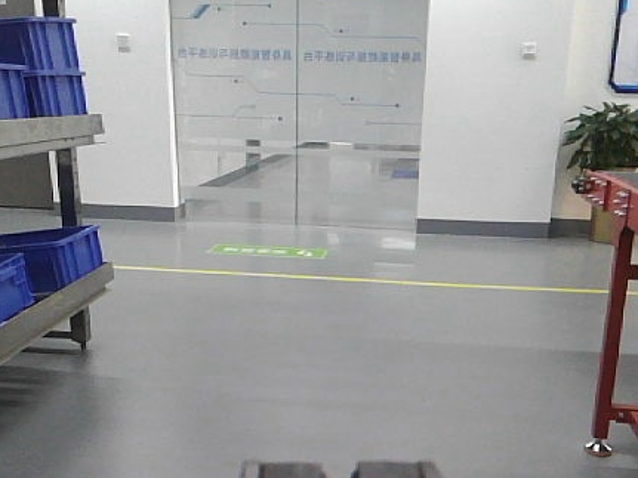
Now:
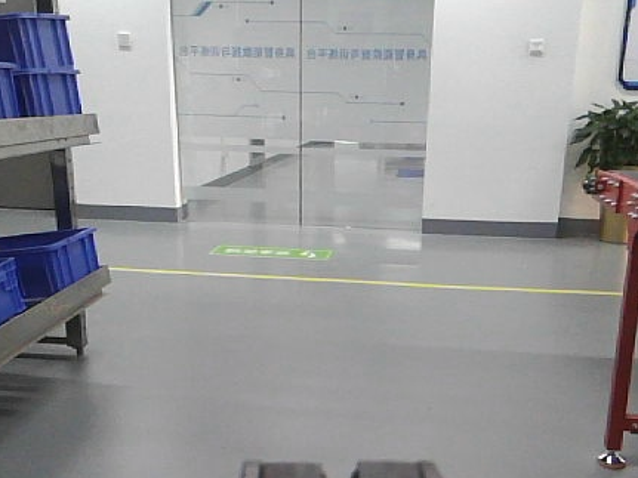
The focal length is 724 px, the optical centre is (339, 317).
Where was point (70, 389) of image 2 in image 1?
[74, 382]
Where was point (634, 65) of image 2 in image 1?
[625, 69]
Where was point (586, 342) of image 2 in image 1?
[576, 338]
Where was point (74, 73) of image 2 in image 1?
[80, 74]
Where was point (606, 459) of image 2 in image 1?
[593, 447]
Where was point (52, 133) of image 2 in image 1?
[60, 133]
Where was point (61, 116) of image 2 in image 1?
[68, 116]
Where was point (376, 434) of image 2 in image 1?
[373, 424]
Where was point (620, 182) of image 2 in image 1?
[608, 182]
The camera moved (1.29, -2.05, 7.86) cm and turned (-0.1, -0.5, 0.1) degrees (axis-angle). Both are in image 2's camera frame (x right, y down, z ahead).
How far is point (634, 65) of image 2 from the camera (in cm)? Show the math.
Match in image 1: (625, 69)
Lens distortion: small
Without the rotation = (625, 69) rotated by (0.1, 0.5, -0.1) degrees = (632, 66)
Parallax in x = 632 - 634 = -2 px, too small to triangulate
Estimated depth ≈ 500.0 cm
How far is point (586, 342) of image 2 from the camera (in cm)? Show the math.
Match in image 1: (576, 338)
Lens distortion: small
Without the rotation = (576, 338) rotated by (0.1, 0.5, -0.1) degrees = (583, 336)
Parallax in y = 336 - 342 = -6 px, too small to triangulate
Estimated depth ≈ 302.3 cm
